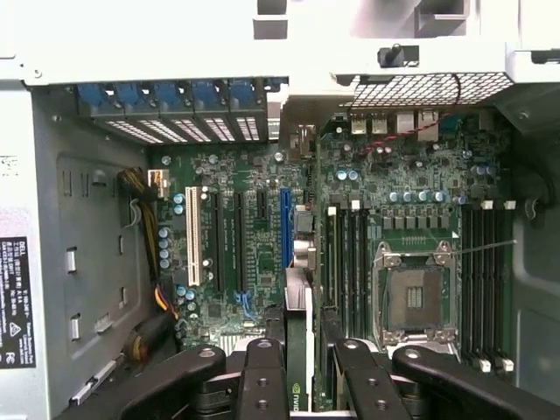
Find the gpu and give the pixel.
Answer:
(298, 350)

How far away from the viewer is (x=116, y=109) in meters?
0.20

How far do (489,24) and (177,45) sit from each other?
31.7cm

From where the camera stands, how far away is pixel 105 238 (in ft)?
0.76

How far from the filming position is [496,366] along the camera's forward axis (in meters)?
0.30

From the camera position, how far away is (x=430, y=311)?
0.31 meters

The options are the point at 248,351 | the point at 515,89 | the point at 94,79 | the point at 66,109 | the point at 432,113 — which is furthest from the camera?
the point at 432,113

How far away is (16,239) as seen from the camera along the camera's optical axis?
16.4 centimetres

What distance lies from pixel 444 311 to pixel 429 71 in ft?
0.77

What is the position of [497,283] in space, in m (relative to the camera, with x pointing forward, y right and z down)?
(0.311, 0.199, 0.063)

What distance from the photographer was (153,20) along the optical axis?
12.46 inches

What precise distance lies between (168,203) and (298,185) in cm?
11.7

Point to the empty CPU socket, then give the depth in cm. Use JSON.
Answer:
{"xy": [410, 298], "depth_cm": 31.2}

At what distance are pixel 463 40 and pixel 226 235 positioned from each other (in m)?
0.22

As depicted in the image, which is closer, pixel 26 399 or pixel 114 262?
pixel 26 399

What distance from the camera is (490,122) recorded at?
0.934 feet

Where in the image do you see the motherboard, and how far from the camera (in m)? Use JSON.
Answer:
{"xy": [254, 174], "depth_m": 0.307}

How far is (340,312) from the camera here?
30.8cm

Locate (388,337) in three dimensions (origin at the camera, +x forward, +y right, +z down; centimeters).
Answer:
(31.0, 9.9, 11.1)

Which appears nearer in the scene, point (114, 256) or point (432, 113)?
point (114, 256)
